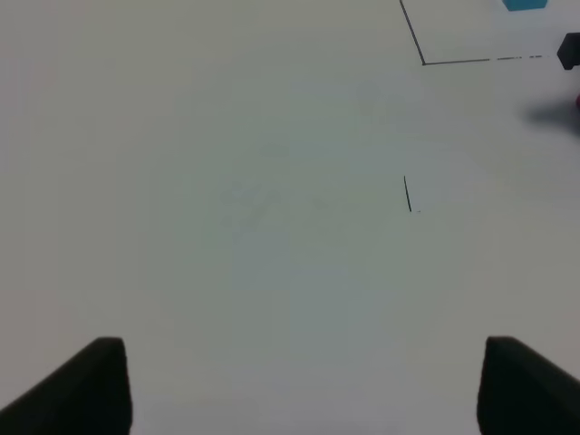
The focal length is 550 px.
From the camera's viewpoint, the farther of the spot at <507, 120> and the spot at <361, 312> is the spot at <507, 120>.
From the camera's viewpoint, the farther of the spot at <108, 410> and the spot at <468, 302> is the spot at <468, 302>.
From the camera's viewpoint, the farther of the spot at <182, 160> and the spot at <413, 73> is the spot at <413, 73>.
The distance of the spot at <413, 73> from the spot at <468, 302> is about 25 cm.
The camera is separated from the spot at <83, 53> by 54 cm.
